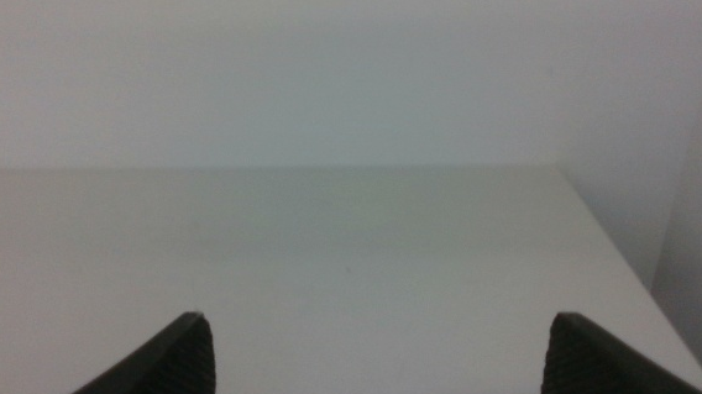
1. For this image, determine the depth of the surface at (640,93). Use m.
0.638 metres
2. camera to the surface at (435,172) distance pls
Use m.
0.652 metres
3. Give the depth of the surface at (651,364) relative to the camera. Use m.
0.092 metres
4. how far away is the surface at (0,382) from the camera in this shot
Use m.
0.368 metres
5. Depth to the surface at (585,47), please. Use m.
0.615 metres
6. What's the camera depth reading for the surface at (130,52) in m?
0.631 metres
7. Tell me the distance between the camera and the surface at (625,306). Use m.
0.434 metres
